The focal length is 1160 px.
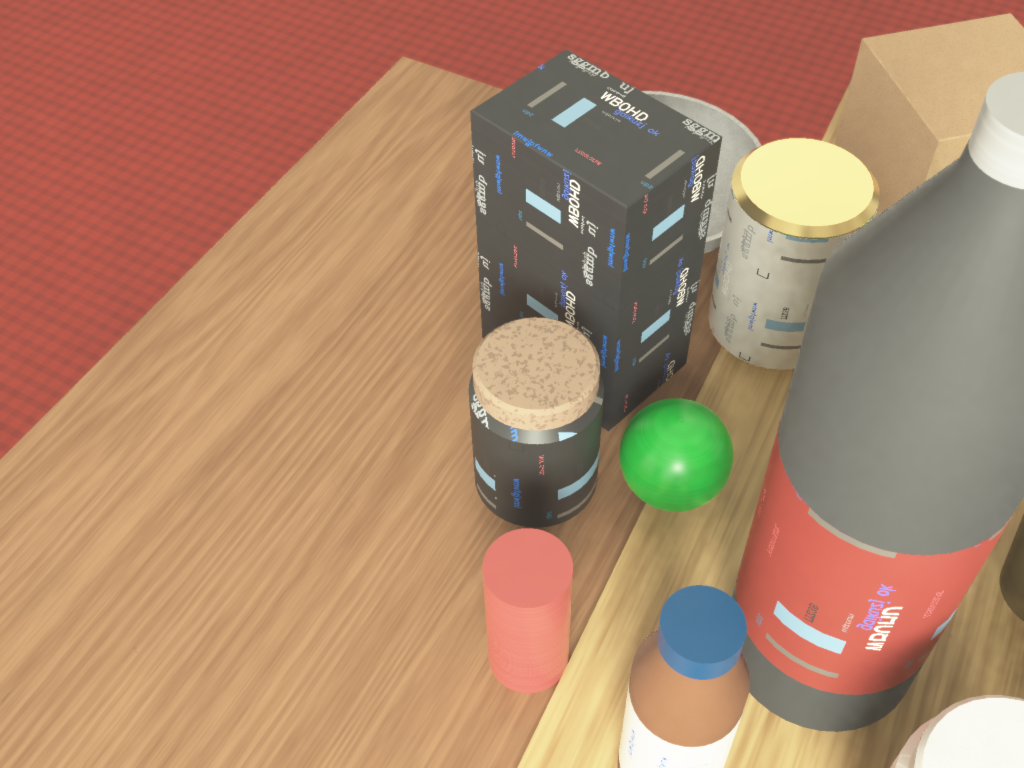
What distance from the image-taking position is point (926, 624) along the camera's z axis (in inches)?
17.54

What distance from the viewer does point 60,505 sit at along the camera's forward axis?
1.987 ft

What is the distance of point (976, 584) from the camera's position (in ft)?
1.855

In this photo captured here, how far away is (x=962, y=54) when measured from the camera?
694mm

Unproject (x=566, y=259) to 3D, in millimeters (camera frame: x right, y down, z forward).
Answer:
(26, -60, 560)

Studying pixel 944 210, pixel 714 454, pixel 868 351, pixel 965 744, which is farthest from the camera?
pixel 714 454

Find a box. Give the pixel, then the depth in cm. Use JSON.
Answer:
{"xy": [594, 218], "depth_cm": 52.4}

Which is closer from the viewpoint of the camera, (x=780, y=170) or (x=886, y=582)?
(x=886, y=582)

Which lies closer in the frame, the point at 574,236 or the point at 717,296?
the point at 574,236

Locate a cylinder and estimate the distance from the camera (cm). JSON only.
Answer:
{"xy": [528, 608], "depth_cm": 47.3}

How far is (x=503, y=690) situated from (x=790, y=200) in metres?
0.276

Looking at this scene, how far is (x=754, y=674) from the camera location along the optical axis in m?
0.518

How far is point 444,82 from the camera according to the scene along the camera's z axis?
2.703ft

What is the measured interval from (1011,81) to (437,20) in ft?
7.493

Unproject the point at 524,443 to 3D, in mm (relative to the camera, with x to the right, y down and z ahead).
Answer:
(6, 27, 530)

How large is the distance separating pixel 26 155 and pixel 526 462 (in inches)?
77.62

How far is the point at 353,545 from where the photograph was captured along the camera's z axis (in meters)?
0.588

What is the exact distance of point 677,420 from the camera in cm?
55.9

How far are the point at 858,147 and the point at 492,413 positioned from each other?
1.153 feet
